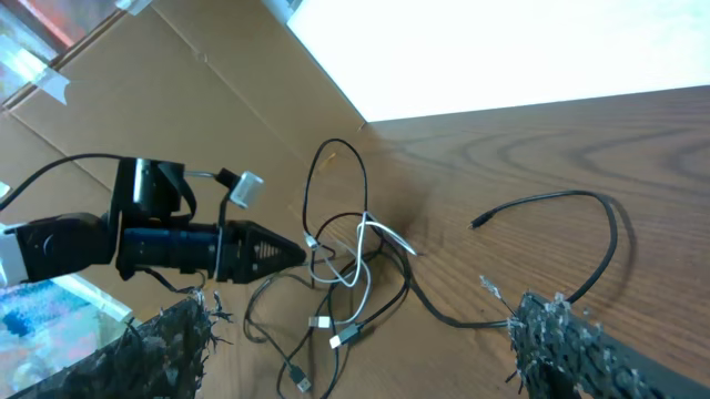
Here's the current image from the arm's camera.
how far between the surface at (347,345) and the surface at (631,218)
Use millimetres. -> 325 mm
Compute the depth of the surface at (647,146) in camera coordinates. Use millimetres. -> 354 mm
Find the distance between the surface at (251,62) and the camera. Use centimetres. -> 92.8 cm
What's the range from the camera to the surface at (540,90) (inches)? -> 20.3 in
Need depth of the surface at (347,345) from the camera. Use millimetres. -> 441 mm
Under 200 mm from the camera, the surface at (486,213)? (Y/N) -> N
